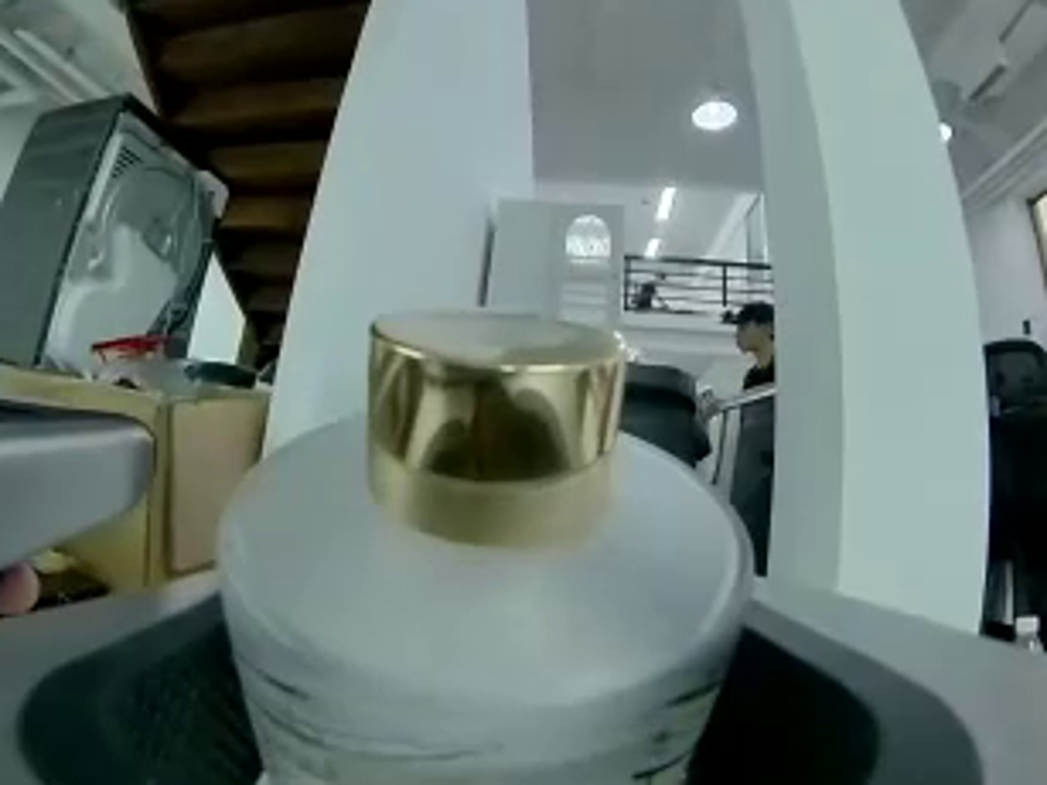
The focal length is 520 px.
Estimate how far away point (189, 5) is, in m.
1.682
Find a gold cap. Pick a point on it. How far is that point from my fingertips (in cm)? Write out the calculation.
Where the fingertips would meet: pixel (457, 573), depth ≈ 10.7 cm
Gold cap: pixel (496, 424), depth ≈ 5.4 cm
Forward = object depth - fingertip depth = 5.4 - 10.7 = -5.3 cm
Right of the fingertips ≈ 0.8 cm
Down from the fingertips ≈ -4.3 cm
Straight-line distance = √(forward² + right² + down²) = √((-5.3)² + 0.8² + (-4.3)²) = 6.9 cm
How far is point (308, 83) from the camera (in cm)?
193.5
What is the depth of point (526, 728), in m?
0.044
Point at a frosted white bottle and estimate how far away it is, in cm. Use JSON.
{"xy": [479, 697], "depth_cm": 4.4}
